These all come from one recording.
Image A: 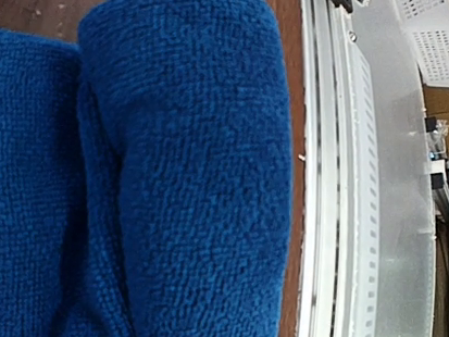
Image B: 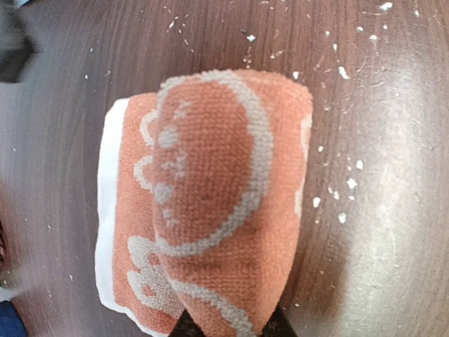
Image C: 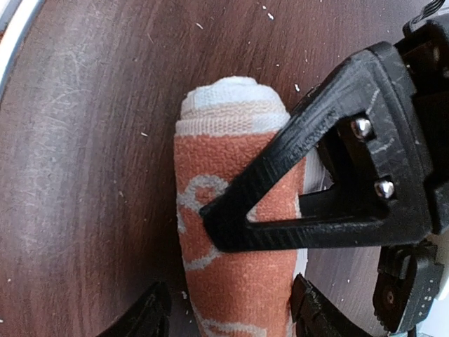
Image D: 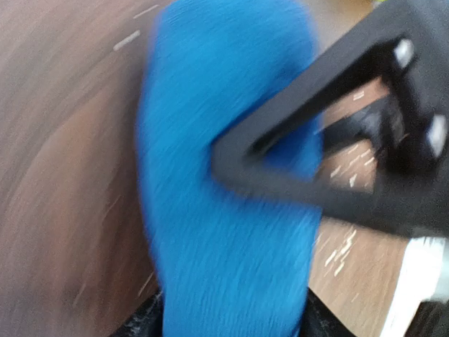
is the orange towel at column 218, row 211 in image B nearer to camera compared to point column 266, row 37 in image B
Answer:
yes
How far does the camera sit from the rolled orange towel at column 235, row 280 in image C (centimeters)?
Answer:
Looks like 8.0 centimetres.
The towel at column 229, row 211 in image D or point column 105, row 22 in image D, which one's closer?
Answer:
The towel at column 229, row 211 in image D is closest.
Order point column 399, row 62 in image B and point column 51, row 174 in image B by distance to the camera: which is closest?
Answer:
That's point column 399, row 62 in image B.
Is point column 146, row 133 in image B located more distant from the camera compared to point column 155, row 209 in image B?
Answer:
yes
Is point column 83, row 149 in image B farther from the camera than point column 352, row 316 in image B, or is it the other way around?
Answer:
My answer is point column 83, row 149 in image B.
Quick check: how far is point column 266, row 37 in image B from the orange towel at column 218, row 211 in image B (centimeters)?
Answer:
The distance is about 8.7 centimetres.
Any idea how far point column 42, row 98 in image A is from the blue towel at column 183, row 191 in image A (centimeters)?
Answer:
About 3.9 centimetres apart.
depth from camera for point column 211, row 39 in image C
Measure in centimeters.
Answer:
The depth is 11.5 centimetres.
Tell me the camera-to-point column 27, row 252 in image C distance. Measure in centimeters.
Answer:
Looks like 8.0 centimetres.
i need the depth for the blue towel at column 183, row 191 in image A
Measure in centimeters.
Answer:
I'd say 6.0 centimetres.
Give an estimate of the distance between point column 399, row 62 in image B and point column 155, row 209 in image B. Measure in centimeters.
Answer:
It comes to 11.3 centimetres.
